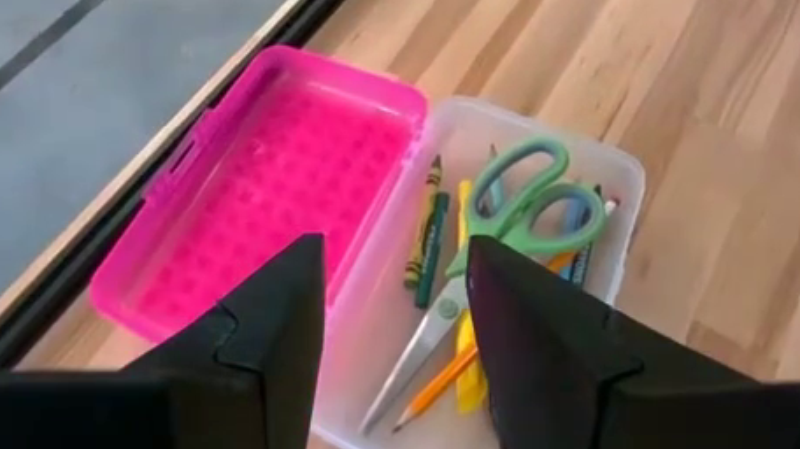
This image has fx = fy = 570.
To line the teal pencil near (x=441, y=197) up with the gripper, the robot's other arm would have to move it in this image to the left.
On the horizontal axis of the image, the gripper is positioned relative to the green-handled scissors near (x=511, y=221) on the left.
